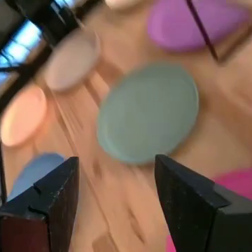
What distance lies between the teal green plate at (148, 111) and the tips of the gripper? about 11.9 inches
